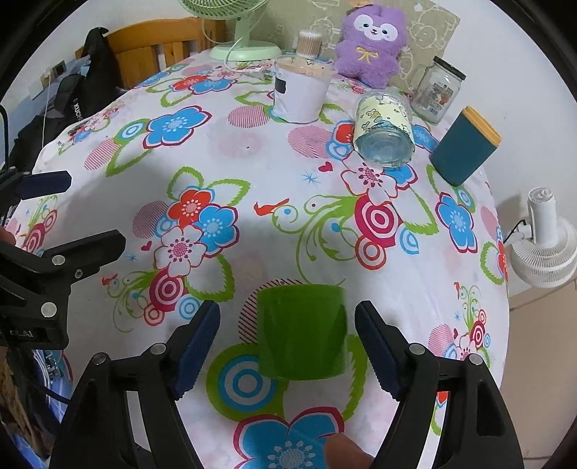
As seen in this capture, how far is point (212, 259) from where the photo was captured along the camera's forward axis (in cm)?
15.4

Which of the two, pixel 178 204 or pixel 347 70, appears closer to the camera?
pixel 178 204

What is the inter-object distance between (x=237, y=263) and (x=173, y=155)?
0.462ft

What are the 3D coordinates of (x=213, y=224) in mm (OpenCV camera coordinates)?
(-58, -17, 167)

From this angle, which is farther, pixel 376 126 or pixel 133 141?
pixel 133 141

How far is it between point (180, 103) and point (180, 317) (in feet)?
0.943

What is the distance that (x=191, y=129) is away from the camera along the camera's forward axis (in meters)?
0.217

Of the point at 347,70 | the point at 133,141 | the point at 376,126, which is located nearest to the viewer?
the point at 376,126

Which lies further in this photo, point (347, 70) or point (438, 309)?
point (347, 70)

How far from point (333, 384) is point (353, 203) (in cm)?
15.1

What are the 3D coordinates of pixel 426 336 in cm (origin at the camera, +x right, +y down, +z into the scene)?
(11.5, 7.5, 14.7)

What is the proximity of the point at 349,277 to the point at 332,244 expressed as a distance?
0.030 metres

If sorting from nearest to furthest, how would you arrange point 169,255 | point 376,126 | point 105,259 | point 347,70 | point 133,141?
point 105,259
point 169,255
point 376,126
point 133,141
point 347,70

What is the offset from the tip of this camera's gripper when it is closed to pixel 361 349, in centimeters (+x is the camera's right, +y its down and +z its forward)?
(5.2, 3.7, 1.0)

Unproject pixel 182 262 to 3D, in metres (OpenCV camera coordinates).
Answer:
(-0.077, 0.012, 0.150)

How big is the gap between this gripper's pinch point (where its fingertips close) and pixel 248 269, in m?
0.043

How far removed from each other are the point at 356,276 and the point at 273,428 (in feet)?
0.415

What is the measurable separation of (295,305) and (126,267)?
0.136m

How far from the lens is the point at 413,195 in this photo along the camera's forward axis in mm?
214

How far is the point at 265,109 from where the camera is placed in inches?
9.75

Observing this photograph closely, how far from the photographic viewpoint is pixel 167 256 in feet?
0.492

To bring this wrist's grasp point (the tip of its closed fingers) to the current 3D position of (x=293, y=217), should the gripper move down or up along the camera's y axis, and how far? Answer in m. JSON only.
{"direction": "up", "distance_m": 0.059}

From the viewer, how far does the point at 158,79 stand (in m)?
0.286

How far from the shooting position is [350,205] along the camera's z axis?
19.2cm

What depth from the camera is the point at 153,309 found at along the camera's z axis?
132 mm

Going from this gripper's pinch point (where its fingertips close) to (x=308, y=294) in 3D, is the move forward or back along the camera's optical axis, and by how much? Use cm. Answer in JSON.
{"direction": "back", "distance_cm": 2.5}

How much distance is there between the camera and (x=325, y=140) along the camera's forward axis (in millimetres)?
231
